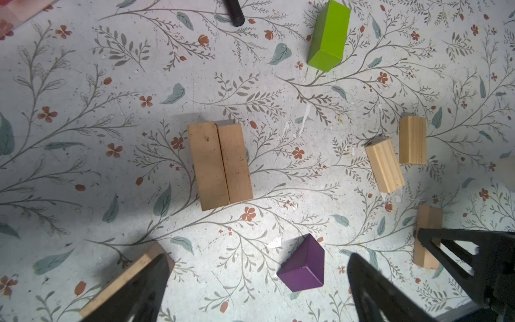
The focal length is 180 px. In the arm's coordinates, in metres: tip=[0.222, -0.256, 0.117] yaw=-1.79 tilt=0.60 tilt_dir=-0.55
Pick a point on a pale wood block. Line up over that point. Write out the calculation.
Pale wood block: pixel (229, 132)
Going straight down, the gripper lands at: (235, 221)
Offset right in the image ≈ -0.008 m
Offset up in the image ≈ 0.087 m
Image right, in the arm's axes = (cos(yaw), sin(yaw)) = (cos(-1.79), sin(-1.79)) = (-0.217, -0.976)
Image up, in the arm's axes = (-sin(yaw), cos(yaw)) = (0.976, -0.217)
Move = offset right × image right + offset up × image up = -0.008 × (-0.217, -0.976) + 0.087 × (0.976, -0.217) = (0.087, -0.011) m
Target = tip + move = (0.222, -0.256) + (0.087, -0.011) = (0.309, -0.267) m
Distance to move = √(0.087² + (-0.011)²) = 0.088 m
Lined up before moving (within 0.02 m)? 0.088 ≥ 0.02, so no
